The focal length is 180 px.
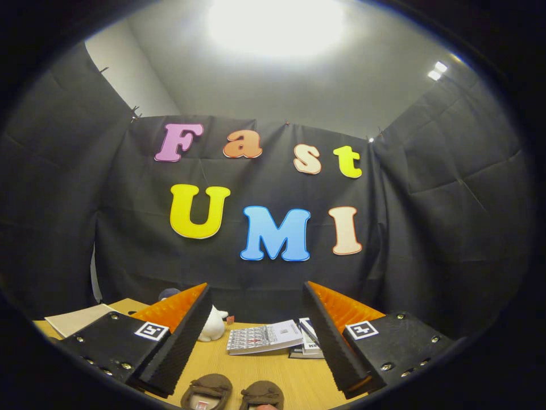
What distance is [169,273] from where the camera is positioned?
0.699 metres

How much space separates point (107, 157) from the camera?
2.115 ft

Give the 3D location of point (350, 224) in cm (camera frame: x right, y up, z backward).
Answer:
(40.5, -11.5, -89.7)

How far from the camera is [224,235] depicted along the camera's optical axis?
79.7 cm

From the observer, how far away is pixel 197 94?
1359mm

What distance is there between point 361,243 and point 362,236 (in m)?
0.046

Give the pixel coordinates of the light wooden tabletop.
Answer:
[282,373]

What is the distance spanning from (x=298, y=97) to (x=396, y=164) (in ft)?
3.859

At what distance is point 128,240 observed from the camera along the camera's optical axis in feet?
2.254

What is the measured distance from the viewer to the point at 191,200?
810 mm

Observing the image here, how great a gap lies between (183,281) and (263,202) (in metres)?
0.574

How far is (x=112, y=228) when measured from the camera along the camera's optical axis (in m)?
0.674

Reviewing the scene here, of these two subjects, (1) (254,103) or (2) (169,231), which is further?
(1) (254,103)

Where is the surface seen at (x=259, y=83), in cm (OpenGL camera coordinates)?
(-9.2, 125.7, -129.4)

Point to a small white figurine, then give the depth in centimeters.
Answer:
[214,327], 45.6 centimeters

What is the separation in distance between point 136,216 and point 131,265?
11.32 inches

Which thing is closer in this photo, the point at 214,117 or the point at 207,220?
the point at 207,220

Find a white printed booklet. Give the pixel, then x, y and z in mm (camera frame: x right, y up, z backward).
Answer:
(265,337), at (-13, -489, -439)

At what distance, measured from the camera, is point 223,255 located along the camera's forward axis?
0.772m

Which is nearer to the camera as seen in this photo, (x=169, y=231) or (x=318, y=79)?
(x=169, y=231)
